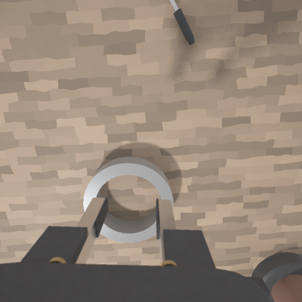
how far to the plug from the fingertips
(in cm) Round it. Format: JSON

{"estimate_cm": 17}

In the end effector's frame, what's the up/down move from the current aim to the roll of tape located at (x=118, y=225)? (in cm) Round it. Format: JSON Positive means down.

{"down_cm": 9}

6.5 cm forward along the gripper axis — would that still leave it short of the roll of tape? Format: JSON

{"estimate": true}

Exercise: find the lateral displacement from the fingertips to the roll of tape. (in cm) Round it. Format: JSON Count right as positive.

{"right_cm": -3}

